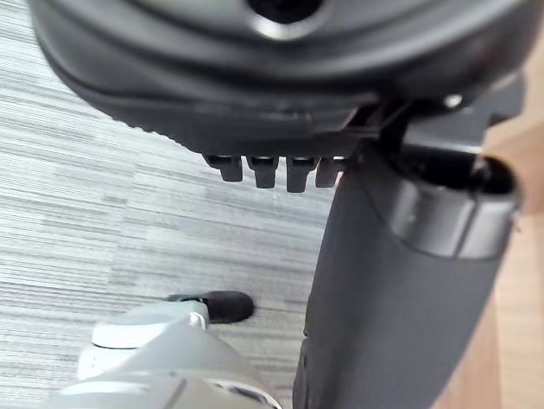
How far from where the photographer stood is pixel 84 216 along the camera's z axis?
543 millimetres

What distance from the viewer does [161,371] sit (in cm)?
11.2

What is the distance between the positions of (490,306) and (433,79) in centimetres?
85.3

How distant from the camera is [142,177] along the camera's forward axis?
1.924ft

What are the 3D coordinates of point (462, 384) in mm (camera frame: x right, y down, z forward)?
(452, 426, 568)

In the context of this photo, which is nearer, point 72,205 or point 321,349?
point 321,349

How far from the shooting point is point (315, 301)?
6.8 cm

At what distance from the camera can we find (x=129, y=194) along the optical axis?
57.3 cm

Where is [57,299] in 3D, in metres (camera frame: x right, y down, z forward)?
(-0.409, 0.182, 0.499)

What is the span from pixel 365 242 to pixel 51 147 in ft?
2.321

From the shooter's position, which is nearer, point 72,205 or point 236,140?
point 236,140

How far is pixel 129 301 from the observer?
525 mm

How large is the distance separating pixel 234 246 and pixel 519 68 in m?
0.583

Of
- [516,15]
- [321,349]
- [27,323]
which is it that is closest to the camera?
[516,15]

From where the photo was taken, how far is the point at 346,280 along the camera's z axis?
0.055 meters

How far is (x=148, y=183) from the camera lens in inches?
23.09

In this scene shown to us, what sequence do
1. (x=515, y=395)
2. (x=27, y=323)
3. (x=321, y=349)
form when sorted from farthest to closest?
(x=515, y=395)
(x=27, y=323)
(x=321, y=349)

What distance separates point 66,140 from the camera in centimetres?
56.9

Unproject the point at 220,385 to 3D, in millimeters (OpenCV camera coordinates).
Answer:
(-22, 78, 108)

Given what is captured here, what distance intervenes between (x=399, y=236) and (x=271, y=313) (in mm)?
591

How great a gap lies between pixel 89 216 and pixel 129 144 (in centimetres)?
17.5

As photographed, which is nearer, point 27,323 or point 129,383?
point 129,383

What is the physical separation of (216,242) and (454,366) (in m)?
0.570
